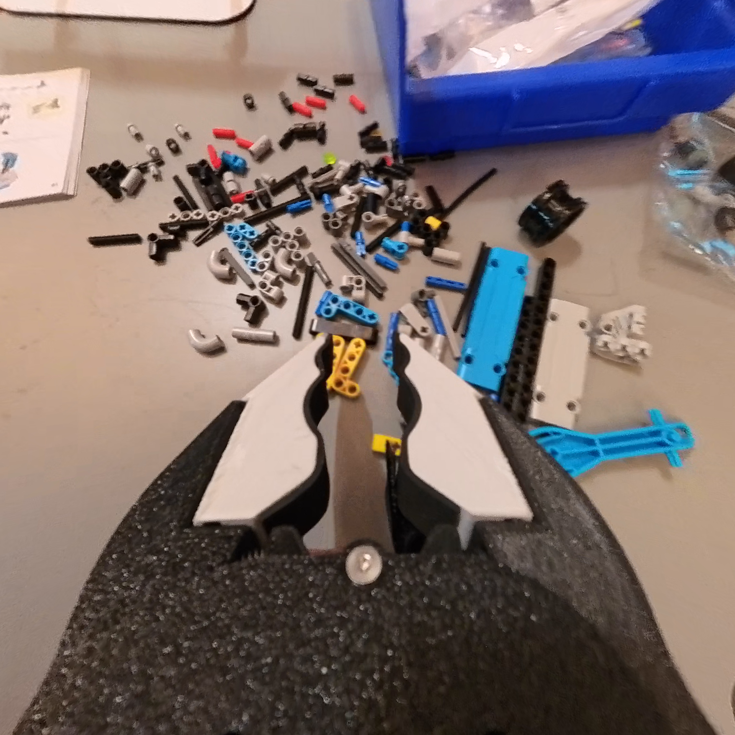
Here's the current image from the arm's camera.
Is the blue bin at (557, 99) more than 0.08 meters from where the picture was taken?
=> yes
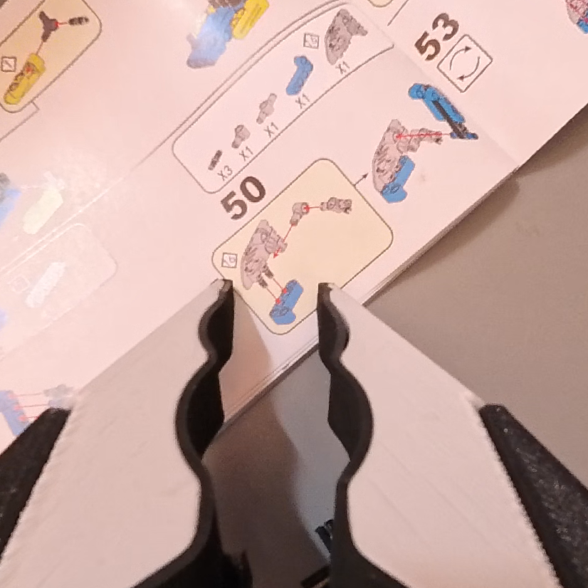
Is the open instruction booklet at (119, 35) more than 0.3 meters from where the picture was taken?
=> no
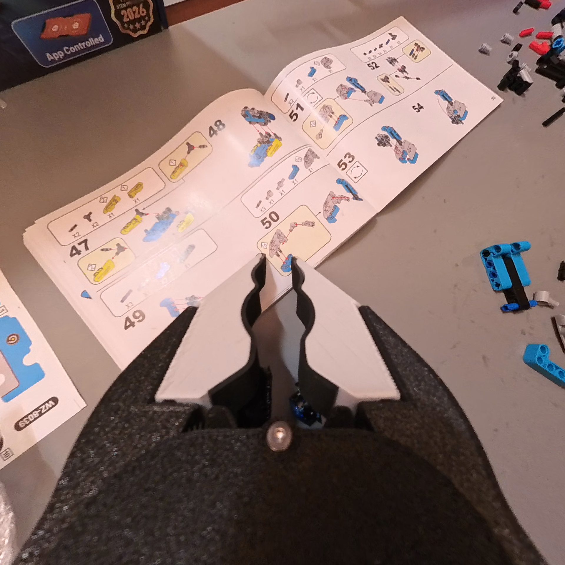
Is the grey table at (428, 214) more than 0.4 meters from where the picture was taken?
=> no
